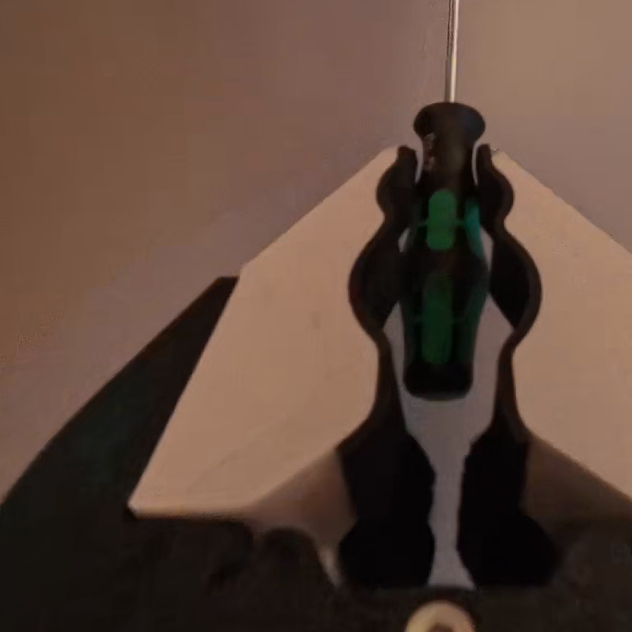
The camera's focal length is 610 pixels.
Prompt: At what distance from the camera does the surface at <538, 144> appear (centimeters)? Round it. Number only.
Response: 25

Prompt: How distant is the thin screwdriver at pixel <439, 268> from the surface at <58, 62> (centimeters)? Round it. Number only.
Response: 21

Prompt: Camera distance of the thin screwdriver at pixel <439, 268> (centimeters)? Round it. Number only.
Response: 13

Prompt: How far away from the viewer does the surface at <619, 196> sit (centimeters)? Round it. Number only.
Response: 24

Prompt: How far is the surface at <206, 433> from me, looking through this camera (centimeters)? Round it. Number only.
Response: 8

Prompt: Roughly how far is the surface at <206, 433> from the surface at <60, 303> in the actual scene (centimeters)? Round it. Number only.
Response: 18

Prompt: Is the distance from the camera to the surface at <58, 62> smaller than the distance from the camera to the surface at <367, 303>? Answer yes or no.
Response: no

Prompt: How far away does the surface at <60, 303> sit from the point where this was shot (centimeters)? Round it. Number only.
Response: 25

